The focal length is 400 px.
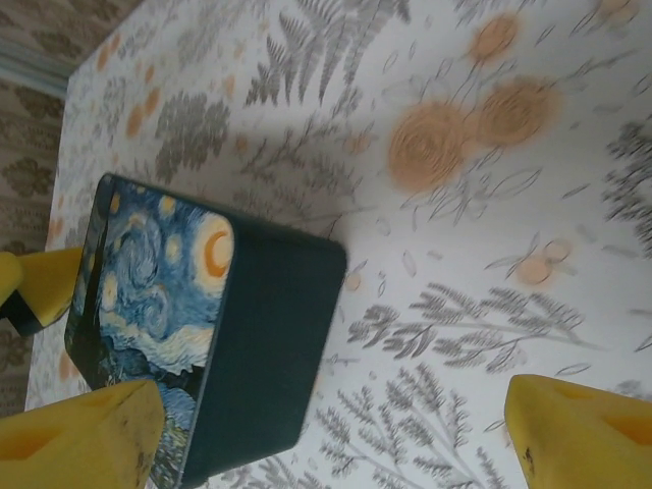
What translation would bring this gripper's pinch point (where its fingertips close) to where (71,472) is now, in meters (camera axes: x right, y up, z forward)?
(-0.043, -0.001, -0.030)

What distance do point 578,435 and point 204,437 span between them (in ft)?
0.48

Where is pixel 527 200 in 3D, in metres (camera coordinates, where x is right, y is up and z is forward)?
(0.081, 0.018, 0.161)

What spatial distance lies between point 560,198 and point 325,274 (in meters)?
0.11

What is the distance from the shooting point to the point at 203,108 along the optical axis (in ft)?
1.12

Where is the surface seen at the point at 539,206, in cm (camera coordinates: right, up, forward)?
(8.4, 1.5, 15.8)

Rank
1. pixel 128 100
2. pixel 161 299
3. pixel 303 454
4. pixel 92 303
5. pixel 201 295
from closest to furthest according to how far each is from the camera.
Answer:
pixel 201 295
pixel 161 299
pixel 303 454
pixel 92 303
pixel 128 100

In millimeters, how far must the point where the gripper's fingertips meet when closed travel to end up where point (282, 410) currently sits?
123

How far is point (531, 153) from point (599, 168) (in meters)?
0.03

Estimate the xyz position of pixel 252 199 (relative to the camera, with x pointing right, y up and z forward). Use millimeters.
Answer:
(-54, 32, 279)

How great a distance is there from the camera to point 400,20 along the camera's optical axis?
0.706ft

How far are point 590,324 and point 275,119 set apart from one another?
21.9 centimetres

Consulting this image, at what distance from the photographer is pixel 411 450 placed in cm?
18.0

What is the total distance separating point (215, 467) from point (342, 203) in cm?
14.4

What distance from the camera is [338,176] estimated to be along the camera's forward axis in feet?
0.75

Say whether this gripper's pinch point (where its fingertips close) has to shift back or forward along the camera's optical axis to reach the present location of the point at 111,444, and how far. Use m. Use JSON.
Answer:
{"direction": "back", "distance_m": 0.019}

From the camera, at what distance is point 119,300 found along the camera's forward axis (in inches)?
8.87

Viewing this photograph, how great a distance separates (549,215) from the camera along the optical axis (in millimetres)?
155

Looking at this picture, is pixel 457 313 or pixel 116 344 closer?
pixel 457 313

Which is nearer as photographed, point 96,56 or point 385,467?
point 385,467

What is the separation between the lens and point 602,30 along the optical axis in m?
0.15

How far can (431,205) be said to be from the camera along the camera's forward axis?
0.620ft

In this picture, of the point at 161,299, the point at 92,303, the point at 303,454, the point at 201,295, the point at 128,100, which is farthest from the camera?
the point at 128,100

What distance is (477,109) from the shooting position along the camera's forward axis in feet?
0.59

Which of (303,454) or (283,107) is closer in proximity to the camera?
(303,454)

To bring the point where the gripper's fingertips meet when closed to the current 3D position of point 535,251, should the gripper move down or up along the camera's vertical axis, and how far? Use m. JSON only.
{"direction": "up", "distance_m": 0.033}

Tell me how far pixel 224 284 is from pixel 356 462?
114 millimetres
